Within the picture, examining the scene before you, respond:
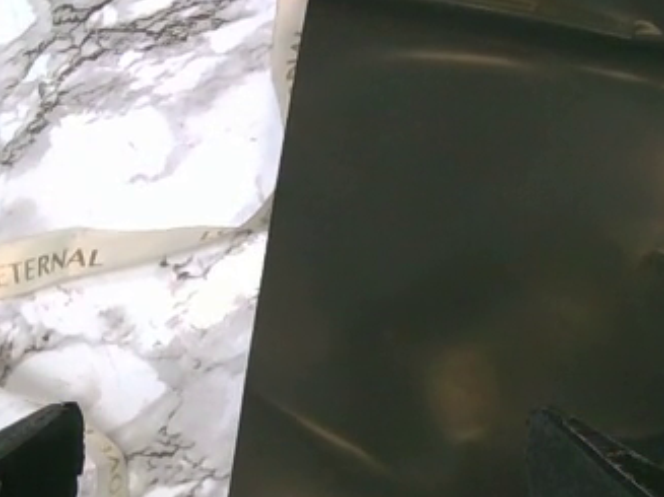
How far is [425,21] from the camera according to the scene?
0.330 m

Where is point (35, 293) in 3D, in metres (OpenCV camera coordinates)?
(-0.135, 0.021, 0.360)

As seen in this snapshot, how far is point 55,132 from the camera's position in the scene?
358 mm

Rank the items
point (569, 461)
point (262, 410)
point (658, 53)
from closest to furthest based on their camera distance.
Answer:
point (569, 461) → point (658, 53) → point (262, 410)

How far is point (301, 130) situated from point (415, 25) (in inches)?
2.46

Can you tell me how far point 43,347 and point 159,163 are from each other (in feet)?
0.329

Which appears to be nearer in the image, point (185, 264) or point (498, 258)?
point (498, 258)

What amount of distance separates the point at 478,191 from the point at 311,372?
103 millimetres

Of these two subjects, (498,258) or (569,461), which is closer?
(569,461)

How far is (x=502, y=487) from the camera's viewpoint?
32.9 centimetres

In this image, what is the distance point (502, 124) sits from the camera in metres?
0.327

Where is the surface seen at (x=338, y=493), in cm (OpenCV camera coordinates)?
(0.3, 10.8, 34.0)

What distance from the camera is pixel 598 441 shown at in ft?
0.395

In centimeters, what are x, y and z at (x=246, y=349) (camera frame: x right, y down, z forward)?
(-3.7, 4.5, 34.7)

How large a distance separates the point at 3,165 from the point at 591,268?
26.0 cm

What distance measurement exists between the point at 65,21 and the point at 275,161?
11.2 centimetres

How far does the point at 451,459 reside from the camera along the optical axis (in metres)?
0.332

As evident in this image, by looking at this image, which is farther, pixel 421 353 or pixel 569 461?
pixel 421 353

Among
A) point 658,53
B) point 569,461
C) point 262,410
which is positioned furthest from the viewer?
point 262,410

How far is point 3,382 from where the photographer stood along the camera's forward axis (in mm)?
363

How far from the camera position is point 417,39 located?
13.03 inches

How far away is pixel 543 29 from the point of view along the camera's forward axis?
32.4 centimetres

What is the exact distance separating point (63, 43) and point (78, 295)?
0.362 ft
